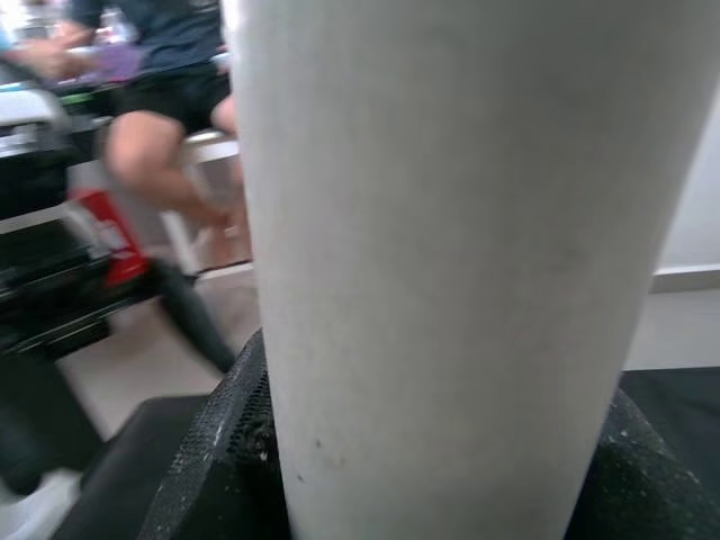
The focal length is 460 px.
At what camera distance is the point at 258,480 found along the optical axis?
0.060m

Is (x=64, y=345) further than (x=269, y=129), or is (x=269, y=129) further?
(x=64, y=345)

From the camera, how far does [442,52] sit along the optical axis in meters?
0.040

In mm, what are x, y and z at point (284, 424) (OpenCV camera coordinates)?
(-9, 19, 57)

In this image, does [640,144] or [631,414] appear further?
[631,414]

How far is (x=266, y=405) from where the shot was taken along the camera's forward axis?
6.6cm

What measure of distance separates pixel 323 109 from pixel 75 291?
0.651 feet

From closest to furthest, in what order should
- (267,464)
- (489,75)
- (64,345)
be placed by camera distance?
1. (489,75)
2. (267,464)
3. (64,345)

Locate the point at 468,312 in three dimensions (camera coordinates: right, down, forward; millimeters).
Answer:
(12, 4, 50)

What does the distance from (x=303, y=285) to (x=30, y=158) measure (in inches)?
6.63

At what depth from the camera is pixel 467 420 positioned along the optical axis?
0.180 ft

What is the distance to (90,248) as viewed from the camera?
20.0 cm

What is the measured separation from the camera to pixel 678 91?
1.68 inches

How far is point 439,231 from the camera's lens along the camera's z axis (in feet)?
0.153

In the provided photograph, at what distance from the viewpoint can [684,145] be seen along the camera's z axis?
46 mm

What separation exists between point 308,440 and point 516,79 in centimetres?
4.5

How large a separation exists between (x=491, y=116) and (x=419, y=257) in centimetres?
1.5

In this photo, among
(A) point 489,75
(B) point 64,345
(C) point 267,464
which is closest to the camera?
(A) point 489,75

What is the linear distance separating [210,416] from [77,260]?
168mm

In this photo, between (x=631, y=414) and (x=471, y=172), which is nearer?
(x=471, y=172)

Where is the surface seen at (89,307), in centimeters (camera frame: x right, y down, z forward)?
(-12.0, 1.6, 20.7)

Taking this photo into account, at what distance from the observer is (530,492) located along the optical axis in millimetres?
57
